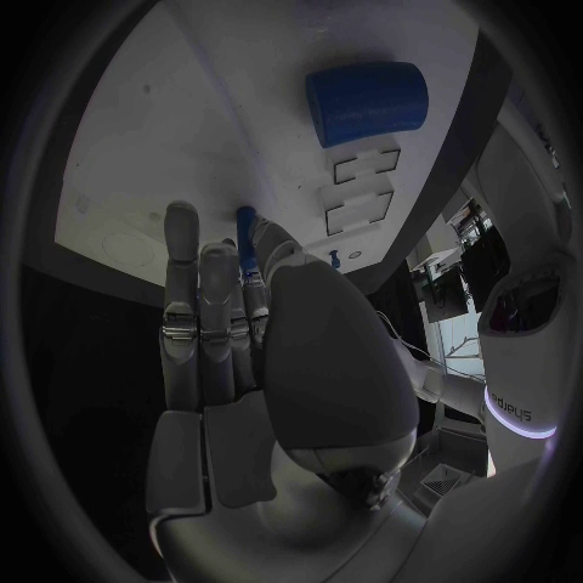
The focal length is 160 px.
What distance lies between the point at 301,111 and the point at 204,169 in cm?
6.5

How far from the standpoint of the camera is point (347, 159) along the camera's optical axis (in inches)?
3.82

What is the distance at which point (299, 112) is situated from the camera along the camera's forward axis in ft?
0.25

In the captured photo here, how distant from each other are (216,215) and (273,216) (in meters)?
0.05

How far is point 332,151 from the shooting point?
97 millimetres

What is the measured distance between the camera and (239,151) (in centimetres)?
8.1

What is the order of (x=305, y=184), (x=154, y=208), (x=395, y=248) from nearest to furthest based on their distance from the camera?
1. (x=154, y=208)
2. (x=305, y=184)
3. (x=395, y=248)

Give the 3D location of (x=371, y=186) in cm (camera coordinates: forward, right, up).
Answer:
(11.8, 7.1, 7.1)

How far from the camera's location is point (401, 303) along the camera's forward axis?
1288 mm

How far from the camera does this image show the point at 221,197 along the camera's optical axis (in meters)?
0.10

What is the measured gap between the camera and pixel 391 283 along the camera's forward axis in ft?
4.27

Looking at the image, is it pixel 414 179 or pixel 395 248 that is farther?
pixel 395 248

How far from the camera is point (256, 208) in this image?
12.4 centimetres

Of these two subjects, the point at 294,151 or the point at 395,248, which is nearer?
the point at 294,151

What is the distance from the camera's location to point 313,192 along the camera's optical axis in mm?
137

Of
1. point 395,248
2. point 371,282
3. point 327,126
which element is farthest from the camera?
point 371,282

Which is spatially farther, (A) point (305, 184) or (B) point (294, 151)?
(A) point (305, 184)

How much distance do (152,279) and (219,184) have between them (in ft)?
0.61

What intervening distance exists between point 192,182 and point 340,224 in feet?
0.43

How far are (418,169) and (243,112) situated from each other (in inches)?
6.52

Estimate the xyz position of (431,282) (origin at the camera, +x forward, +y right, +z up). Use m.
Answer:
(1.283, 1.476, 0.070)

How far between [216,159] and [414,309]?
1742mm

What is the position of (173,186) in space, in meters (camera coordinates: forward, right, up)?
(0.083, -0.074, 0.055)
